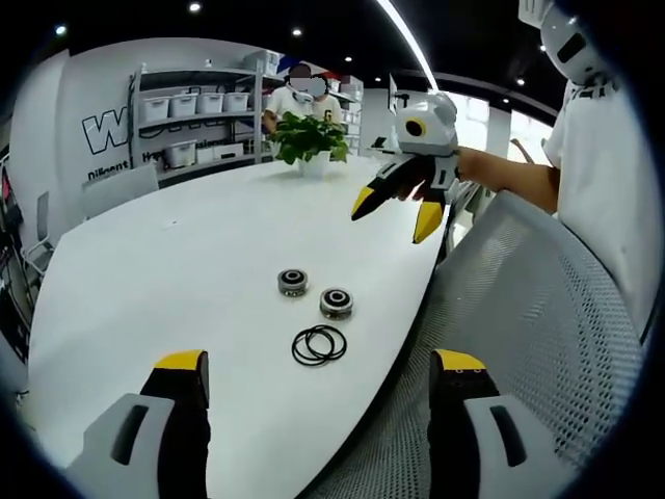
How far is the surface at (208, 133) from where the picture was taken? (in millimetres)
2198 millimetres
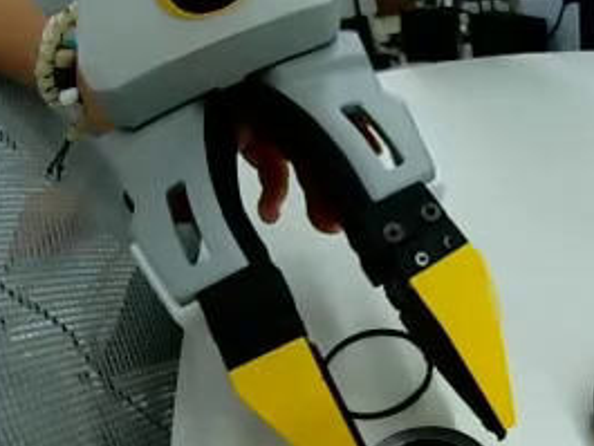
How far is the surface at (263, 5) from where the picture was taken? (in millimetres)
117 millimetres
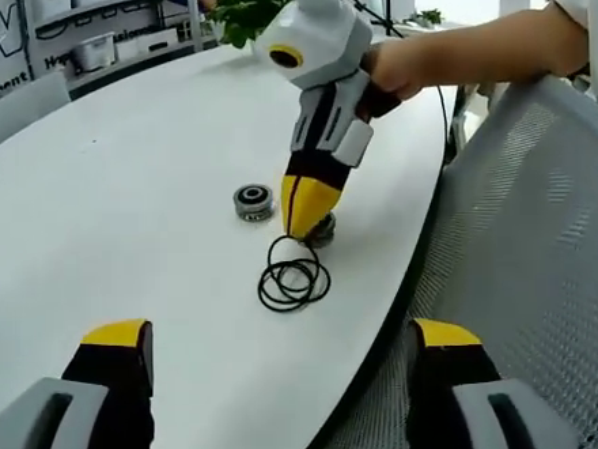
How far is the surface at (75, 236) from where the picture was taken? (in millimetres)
271 millimetres
